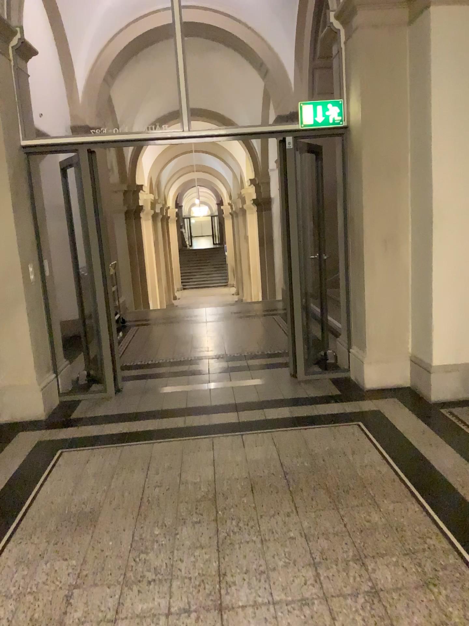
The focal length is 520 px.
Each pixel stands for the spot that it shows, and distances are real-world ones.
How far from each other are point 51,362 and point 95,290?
838 mm

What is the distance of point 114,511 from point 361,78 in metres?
3.46

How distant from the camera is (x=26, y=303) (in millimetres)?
4082

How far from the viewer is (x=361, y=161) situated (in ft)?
13.4

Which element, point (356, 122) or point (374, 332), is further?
point (374, 332)

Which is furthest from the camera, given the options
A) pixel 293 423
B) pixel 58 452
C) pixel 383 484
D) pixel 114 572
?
pixel 293 423

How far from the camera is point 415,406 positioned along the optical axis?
3.88 metres

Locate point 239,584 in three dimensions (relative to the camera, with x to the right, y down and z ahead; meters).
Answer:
(0.02, 1.10, 2.10)

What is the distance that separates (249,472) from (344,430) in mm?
843

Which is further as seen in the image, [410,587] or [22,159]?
[22,159]

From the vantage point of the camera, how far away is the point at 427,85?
3.67m

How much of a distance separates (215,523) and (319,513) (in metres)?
0.52

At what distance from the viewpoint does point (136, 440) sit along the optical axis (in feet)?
11.9

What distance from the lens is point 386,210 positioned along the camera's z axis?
4.13 metres

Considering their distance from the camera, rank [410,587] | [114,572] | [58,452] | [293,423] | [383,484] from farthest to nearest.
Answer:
[293,423], [58,452], [383,484], [114,572], [410,587]

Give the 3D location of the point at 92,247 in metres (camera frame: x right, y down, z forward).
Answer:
(-1.21, -0.55, 4.42)

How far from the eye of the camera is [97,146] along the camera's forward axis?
4297 millimetres

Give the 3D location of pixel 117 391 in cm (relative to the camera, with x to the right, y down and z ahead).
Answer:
(-106, 72, 468)

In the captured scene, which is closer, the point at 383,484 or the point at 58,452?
the point at 383,484

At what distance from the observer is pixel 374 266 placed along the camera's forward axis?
168 inches

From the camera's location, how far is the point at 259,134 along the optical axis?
174 inches

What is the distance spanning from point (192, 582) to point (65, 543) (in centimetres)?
71

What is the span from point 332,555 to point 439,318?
2.14 m
